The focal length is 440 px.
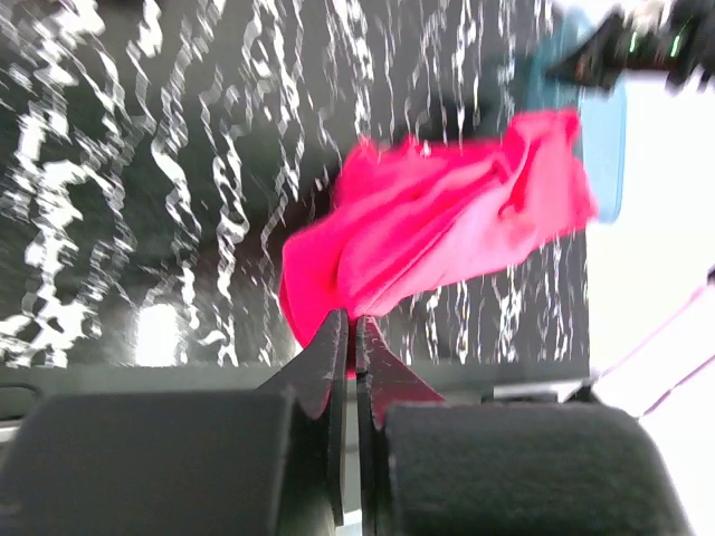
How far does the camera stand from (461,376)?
608 millimetres

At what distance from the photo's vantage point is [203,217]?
404 mm

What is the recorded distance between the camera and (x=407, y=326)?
0.55 metres

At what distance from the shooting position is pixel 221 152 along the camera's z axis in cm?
42.0

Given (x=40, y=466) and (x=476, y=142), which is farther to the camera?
(x=476, y=142)

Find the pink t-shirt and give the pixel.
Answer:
(447, 240)

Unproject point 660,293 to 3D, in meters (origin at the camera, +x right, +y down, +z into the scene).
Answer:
(0.565, 0.039, 0.807)

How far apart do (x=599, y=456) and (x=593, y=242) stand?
0.97 m

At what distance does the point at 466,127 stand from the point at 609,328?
520 mm

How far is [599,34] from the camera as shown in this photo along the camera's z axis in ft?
2.01

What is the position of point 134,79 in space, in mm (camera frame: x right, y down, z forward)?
(-196, -168, 377)

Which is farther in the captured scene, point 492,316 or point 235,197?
point 492,316

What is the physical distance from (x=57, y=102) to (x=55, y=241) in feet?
0.37

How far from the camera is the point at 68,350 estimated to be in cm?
33.2

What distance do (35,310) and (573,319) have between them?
809mm

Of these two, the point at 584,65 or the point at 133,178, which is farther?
the point at 584,65

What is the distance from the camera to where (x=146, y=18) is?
0.39m

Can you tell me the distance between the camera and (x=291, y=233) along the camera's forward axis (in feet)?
1.50
